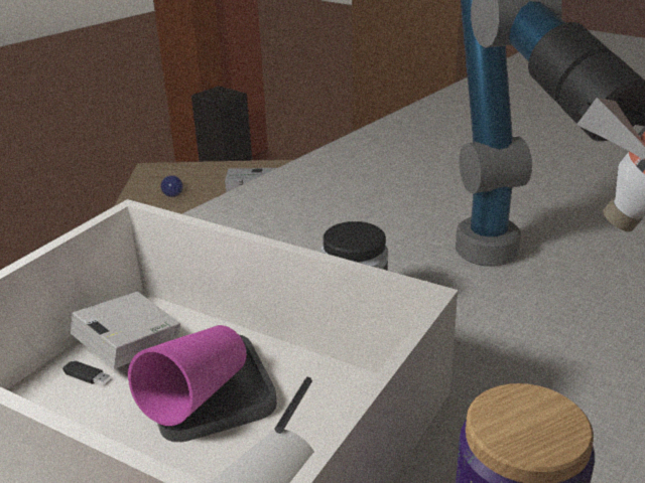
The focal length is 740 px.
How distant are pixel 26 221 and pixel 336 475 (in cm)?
251.5

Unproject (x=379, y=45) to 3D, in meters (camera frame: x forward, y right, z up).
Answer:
(2.737, 0.211, 0.725)

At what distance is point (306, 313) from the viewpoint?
763 mm

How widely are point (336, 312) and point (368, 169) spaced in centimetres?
49.5

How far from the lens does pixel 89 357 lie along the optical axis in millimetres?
787

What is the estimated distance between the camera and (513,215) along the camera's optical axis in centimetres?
104.3

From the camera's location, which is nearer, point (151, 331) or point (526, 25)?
point (526, 25)

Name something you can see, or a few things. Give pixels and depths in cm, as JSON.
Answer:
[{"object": "USB stick", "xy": [86, 372], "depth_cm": 75.3}, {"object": "cup", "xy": [200, 368], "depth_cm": 66.2}]

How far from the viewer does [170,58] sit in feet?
9.245

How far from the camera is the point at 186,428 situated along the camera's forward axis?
67.1 centimetres

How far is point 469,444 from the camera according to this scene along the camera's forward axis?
0.491 m

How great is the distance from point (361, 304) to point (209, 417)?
0.587 feet

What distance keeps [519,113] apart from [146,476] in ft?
3.645

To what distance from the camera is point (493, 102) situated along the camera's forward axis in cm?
86.3

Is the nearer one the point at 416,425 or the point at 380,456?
the point at 380,456

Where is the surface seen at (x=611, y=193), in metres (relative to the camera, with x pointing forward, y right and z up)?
(1.095, 0.431, 0.071)

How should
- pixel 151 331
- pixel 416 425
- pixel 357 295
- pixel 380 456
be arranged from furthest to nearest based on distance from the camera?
pixel 151 331 → pixel 357 295 → pixel 416 425 → pixel 380 456

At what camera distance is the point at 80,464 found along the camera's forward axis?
0.533 m
